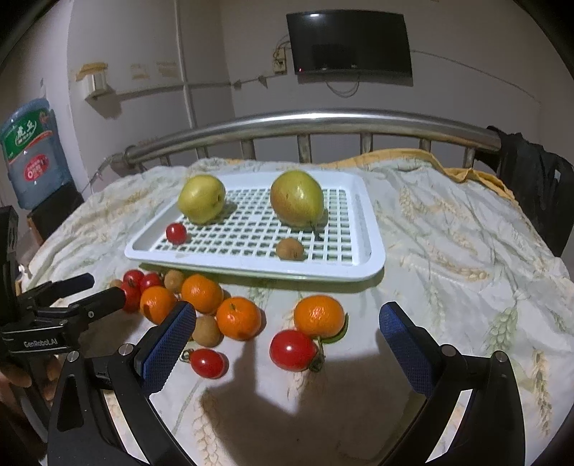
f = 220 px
larger camera distance the point at (256, 143) or the tray at (372, 229):
the point at (256, 143)
range delta the point at (387, 81) minus the cloth at (466, 251):
0.820 metres
lens-to-point at (225, 309) distance:
0.166 metres
depth at the point at (250, 252):
0.255 metres
the tray at (372, 229) to the cloth at (466, 251) straight line:
0.136 metres
the point at (422, 274) camera depth:
0.199 metres
distance from camera to the point at (272, 296):
0.206 metres
camera-to-point at (374, 258) distance:
0.188 metres
